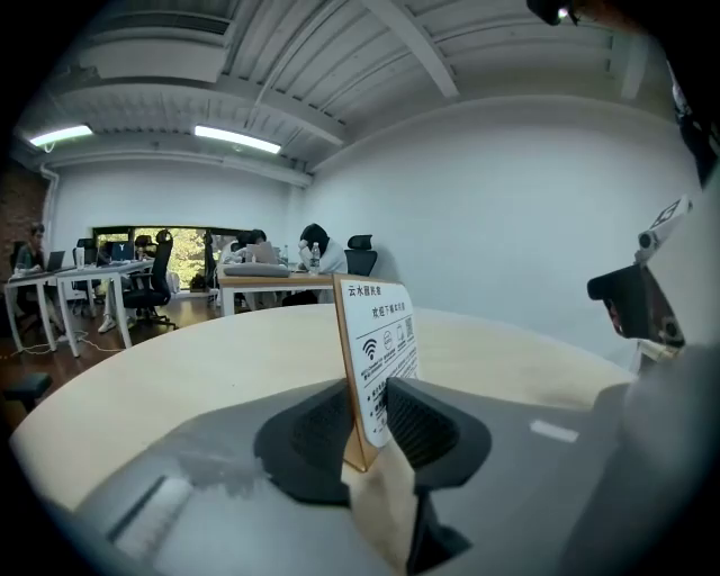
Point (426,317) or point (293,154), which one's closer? Looks like point (426,317).
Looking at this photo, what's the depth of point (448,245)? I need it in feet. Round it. Roughly 4 ft from the viewpoint.
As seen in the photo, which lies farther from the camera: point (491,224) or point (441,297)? Point (441,297).
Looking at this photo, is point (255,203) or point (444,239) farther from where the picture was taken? point (255,203)
